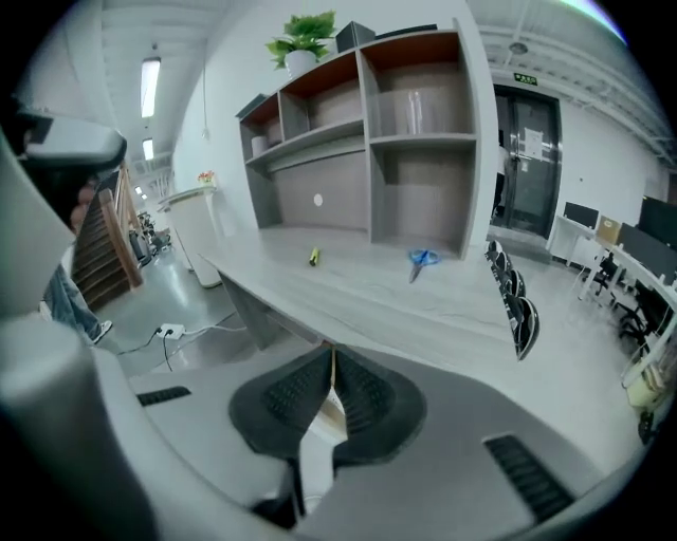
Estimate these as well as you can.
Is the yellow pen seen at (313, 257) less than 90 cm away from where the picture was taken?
Yes.
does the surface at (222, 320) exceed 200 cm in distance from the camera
No.
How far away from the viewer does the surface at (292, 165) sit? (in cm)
63.6 cm.
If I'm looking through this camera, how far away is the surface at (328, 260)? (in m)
0.379 m.
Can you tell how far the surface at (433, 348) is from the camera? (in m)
0.157 m.
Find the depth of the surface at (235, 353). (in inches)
33.8 in.
